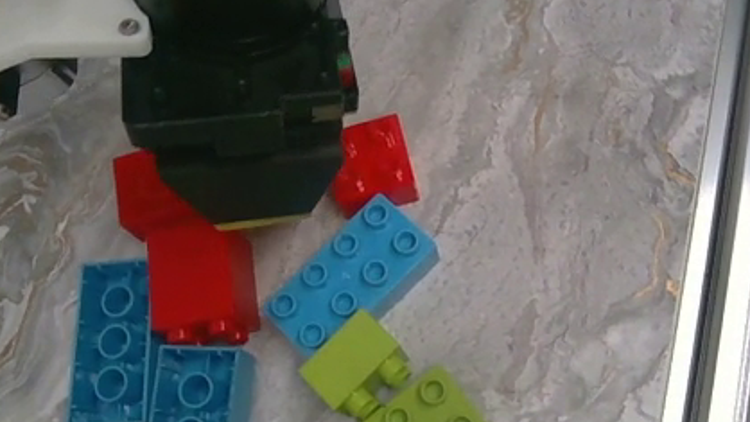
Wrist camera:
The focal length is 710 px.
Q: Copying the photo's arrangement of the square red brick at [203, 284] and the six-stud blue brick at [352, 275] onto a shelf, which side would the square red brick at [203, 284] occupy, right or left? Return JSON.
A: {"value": "left"}
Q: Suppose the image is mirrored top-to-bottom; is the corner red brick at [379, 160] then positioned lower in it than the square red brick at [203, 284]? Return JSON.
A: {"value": "yes"}
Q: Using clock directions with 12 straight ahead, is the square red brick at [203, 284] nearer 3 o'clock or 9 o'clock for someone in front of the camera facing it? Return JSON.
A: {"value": "3 o'clock"}
